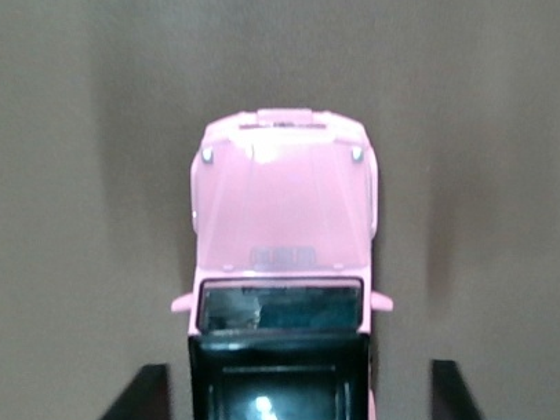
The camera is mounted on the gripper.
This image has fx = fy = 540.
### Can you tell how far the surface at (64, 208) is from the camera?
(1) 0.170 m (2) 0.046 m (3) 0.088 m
(1) 0.170 m

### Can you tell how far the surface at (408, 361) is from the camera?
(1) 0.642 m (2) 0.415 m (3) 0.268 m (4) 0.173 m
(4) 0.173 m

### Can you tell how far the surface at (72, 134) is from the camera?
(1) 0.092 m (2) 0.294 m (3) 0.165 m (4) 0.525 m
(3) 0.165 m

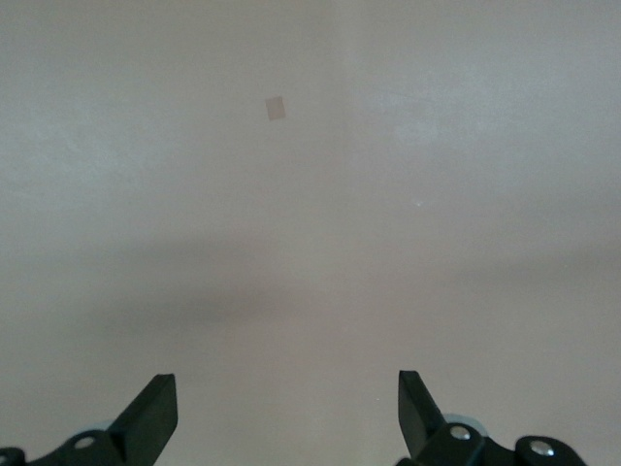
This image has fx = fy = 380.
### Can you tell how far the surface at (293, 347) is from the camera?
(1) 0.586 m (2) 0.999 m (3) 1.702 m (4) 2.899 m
(1) 0.586 m

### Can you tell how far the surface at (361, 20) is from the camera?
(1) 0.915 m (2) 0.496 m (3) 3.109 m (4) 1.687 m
(2) 0.496 m

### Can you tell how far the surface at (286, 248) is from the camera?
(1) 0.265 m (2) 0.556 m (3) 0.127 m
(2) 0.556 m

